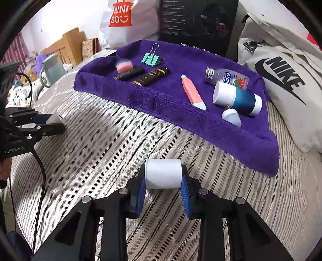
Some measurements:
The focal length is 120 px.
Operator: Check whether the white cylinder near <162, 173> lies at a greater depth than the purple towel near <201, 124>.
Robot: no
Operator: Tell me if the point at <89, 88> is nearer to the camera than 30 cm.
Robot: yes
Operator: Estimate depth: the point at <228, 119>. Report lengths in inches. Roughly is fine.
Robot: about 5 in
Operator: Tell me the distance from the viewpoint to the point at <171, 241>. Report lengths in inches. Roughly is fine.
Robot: about 3 in
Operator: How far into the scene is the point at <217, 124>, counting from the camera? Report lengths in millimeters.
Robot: about 119 mm
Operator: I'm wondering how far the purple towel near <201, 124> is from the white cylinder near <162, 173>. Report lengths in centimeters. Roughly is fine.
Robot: about 7 cm
